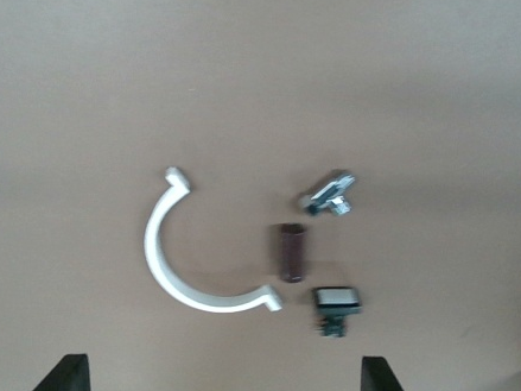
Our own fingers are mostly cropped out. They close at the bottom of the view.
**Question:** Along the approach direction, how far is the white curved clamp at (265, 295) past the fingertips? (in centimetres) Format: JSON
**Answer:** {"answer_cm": 36}

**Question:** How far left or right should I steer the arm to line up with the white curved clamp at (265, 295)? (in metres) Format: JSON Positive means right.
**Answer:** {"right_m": 0.02}

